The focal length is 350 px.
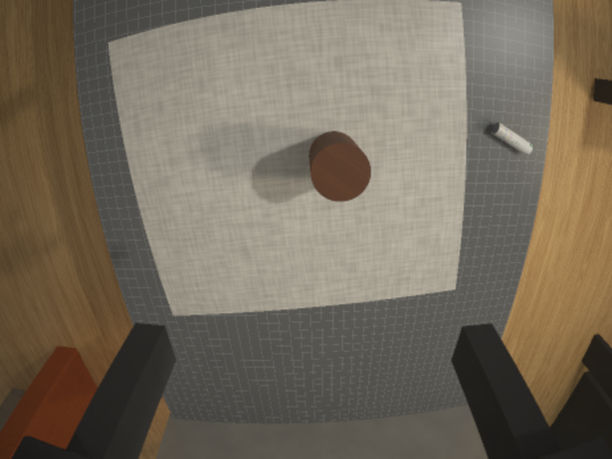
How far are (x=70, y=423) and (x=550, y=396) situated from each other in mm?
3103

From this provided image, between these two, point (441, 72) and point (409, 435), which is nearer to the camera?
point (441, 72)

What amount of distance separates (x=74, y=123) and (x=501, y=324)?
152.9cm

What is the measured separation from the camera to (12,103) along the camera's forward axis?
109.2cm

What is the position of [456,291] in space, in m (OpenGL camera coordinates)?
(0.236, -0.098, -0.513)

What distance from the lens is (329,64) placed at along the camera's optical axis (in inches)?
14.95

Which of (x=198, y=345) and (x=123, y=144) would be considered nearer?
(x=123, y=144)

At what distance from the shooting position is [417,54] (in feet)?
1.225

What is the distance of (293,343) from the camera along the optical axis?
54.8 centimetres

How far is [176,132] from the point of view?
1.344ft

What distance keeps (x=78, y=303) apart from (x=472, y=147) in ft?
5.958

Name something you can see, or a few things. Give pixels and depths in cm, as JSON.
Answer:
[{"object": "battery", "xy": [511, 138], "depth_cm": 39.6}, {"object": "cylinder", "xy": [338, 167], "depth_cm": 34.5}]

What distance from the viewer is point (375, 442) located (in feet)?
1.926

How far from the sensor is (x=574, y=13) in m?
0.965

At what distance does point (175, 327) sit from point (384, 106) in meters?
0.458

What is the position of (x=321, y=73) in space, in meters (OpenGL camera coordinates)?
(0.017, 0.183, -0.384)

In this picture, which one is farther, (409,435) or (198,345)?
(409,435)

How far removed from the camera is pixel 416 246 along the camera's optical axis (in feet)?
1.571
